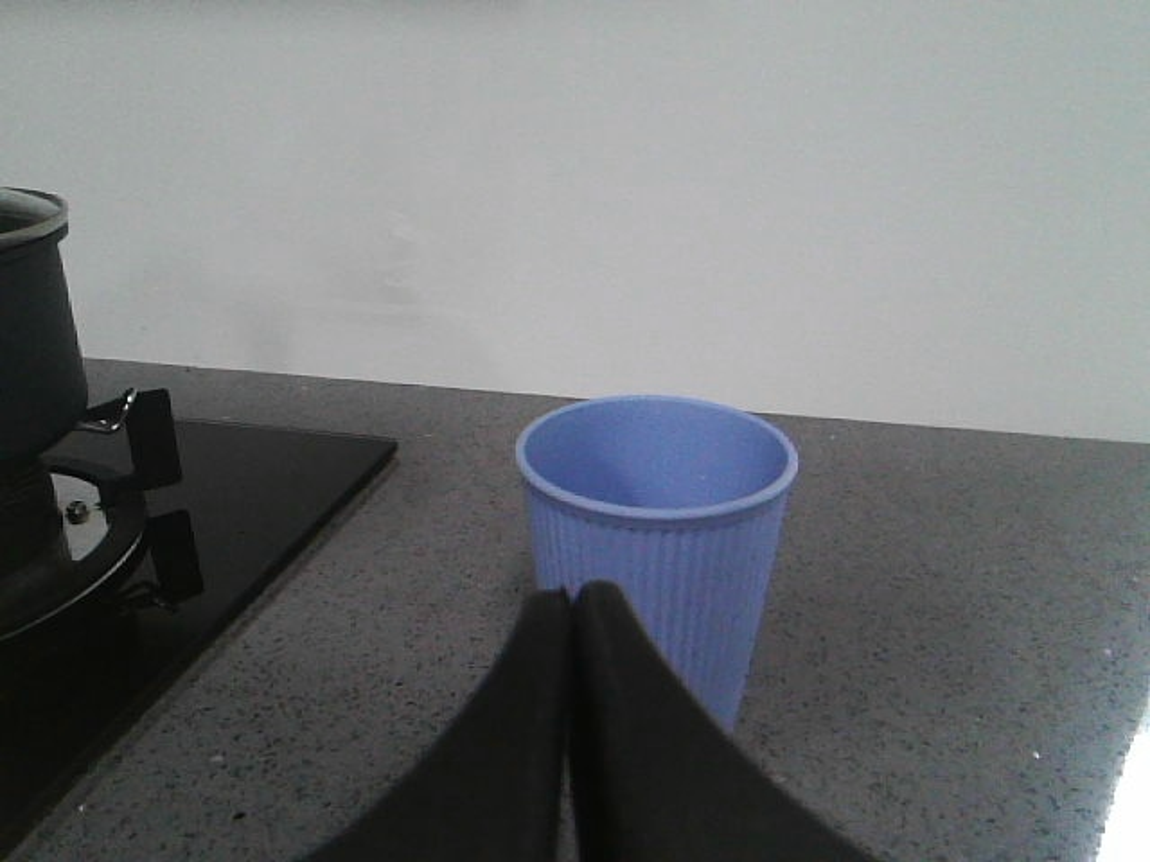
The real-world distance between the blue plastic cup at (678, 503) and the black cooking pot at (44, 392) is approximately 24.7 cm.
